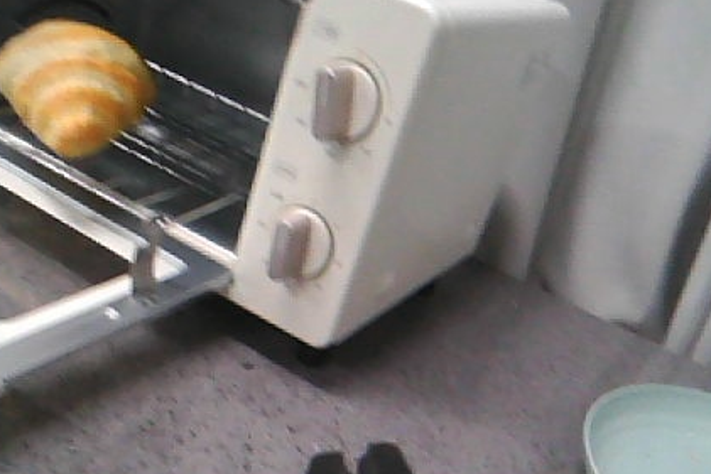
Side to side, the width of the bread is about 7.2 centimeters.
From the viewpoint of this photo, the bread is 43.3 centimeters away.
